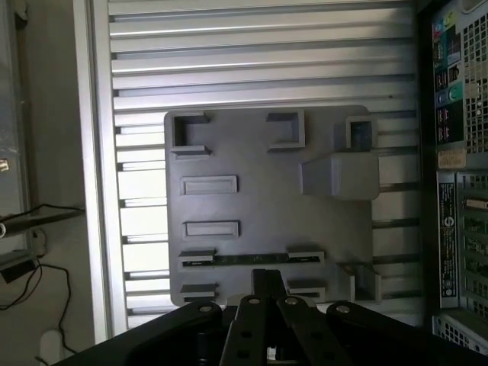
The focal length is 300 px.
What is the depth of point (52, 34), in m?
1.141
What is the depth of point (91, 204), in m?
0.324
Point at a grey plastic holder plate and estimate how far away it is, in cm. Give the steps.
Position in the image: (241, 216)
Edges: (168, 208), (370, 202)
Apparent size = sqrt((370 - 168)^2 + (208 - 202)^2) = 202 px
Actual size ≈ 21.5 cm
Distance = focal length * actual size / apparent size = 300 * 21.5 / 202 = 31.9 cm
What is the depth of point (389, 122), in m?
0.324
